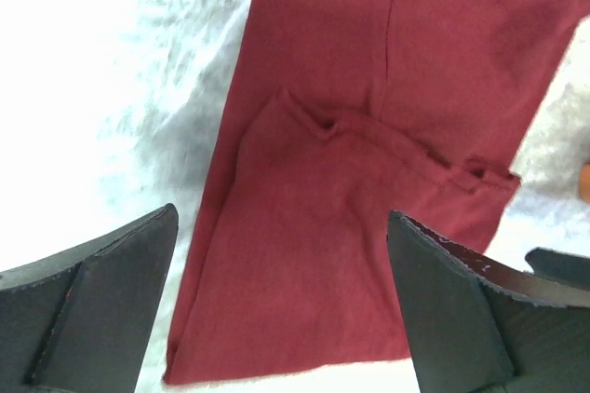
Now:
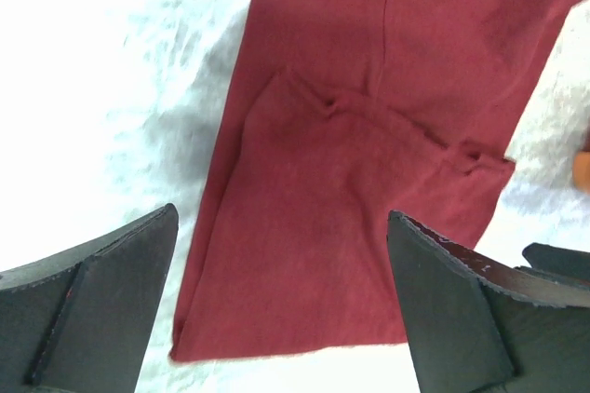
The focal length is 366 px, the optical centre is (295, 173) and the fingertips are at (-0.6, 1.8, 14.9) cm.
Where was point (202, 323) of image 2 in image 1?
[197, 343]
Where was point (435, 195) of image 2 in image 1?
[438, 212]
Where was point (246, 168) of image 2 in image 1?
[242, 189]
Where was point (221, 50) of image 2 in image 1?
[217, 68]
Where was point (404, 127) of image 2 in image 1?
[406, 147]
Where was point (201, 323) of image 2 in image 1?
[196, 343]
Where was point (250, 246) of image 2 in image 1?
[247, 266]
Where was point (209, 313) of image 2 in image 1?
[204, 333]
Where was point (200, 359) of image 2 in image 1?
[194, 381]
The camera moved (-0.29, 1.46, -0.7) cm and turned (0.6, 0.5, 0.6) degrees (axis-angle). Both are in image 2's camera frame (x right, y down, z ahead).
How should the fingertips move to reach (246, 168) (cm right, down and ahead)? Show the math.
Same point in image 1: (242, 189)
Lens distortion: small
Corrected for the turn = (242, 189) rotated by (-0.6, -0.5, -0.6) degrees = (239, 193)
Shift in y = 193 - 168 = 25 px
Pixels from centre = 193 - 173 = 20 px
Depth = (focal length · move down - pixels from centre · move ahead) / shift = (366 · 1.46 - 20 · (-0.7)) / 25 = (534.36 - (-14)) / 25 = 548.36 / 25 = 21.9 cm
Right of the camera = (x - centre x) · depth / focal length = (246 - 295) · 21.9 / 366 = -2.9 cm
Down from the camera = (y - centre y) · depth / focal length = (168 - 173) · 21.9 / 366 = -0.3 cm
Offset = (right, down, depth) - fingertips = (-2.9, -0.3, 21.9) - (-0.6, 1.8, 14.9) = (-2.3, -2.1, 7.0) cm
Between the fingers? no
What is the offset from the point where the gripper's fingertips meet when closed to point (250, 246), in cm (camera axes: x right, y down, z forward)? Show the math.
Same point in image 1: (247, 266)
Lens distortion: small
Corrected for the turn = (247, 266) rotated by (-0.6, -0.5, -0.6) degrees = (245, 271)
Shift in y = 271 - 246 = 25 px
Pixels from centre = 271 - 173 = 98 px
Depth = (focal length · move down - pixels from centre · move ahead) / shift = (366 · 1.46 - 98 · (-0.7)) / 25 = (534.36 - (-68.6)) / 25 = 602.96 / 25 = 24.1 cm
Right of the camera = (x - centre x) · depth / focal length = (250 - 295) · 24.1 / 366 = -3.0 cm
Down from the camera = (y - centre y) · depth / focal length = (246 - 173) · 24.1 / 366 = 4.8 cm
Offset = (right, down, depth) - fingertips = (-3.0, 4.8, 24.1) - (-0.6, 1.8, 14.9) = (-2.4, 3.0, 9.2) cm
Between the fingers? no
